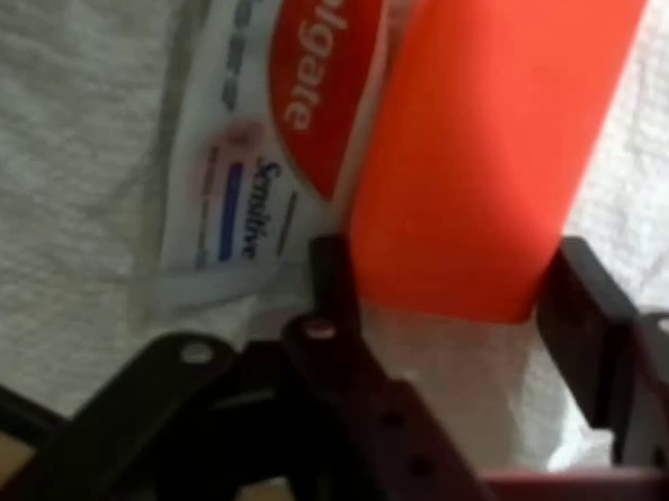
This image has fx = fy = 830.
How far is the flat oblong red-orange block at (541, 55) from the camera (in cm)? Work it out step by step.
True size ≈ 3.9 cm
Opposite edges: (414, 12), (616, 81)
Apparent size = √((616 - 414)² + (81 - 12)²) = 213 px
Distance = focal length × true size / apparent size = 830 × 3.9 / 213 = 15.2 cm
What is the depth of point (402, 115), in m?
0.147
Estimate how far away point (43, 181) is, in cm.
16.3
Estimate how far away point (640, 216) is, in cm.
17.5
